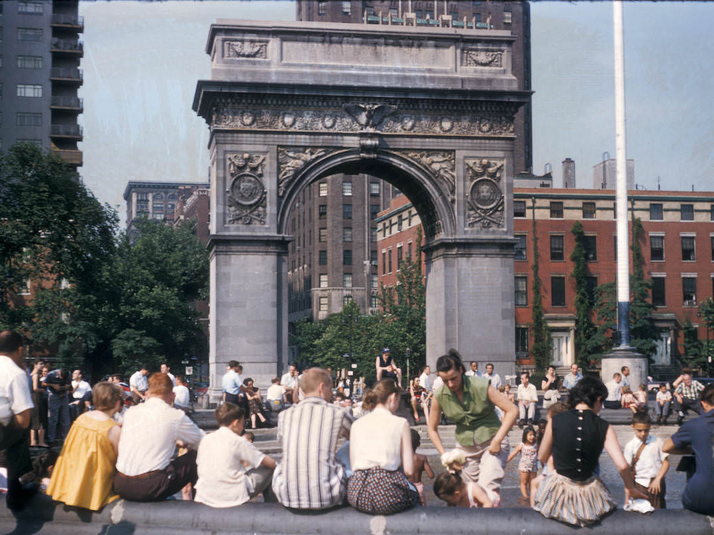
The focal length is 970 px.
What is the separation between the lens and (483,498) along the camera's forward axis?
402 inches

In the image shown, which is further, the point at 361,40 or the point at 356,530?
the point at 361,40

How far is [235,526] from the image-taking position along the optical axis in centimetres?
955

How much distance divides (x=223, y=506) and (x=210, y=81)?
2464cm

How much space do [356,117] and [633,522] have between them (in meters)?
26.1

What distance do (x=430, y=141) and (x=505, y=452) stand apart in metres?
24.5

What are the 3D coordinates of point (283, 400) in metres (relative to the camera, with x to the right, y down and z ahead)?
(-2.23, 4.01, 29.12)

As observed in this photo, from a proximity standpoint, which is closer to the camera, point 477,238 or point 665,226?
point 477,238

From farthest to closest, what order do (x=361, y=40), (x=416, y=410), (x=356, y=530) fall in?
(x=361, y=40), (x=416, y=410), (x=356, y=530)

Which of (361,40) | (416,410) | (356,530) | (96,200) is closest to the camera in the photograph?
(356,530)

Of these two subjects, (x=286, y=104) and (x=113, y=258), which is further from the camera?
(x=113, y=258)

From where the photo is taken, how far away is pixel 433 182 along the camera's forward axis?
3426 cm

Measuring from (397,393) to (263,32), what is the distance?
25658mm

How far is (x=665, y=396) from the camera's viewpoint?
95.6 ft

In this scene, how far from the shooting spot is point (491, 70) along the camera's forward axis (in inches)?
1376

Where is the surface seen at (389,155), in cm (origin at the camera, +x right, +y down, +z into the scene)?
(115, -394, 3399)

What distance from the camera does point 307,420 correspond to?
363 inches

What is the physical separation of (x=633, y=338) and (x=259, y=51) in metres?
43.2

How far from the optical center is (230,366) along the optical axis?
84.6 feet

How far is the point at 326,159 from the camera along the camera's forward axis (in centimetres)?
3386

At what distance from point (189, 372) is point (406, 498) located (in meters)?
63.3

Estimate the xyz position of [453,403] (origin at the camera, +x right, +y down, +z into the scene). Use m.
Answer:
(1.04, 1.47, 10.46)

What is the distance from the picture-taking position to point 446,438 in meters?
25.0
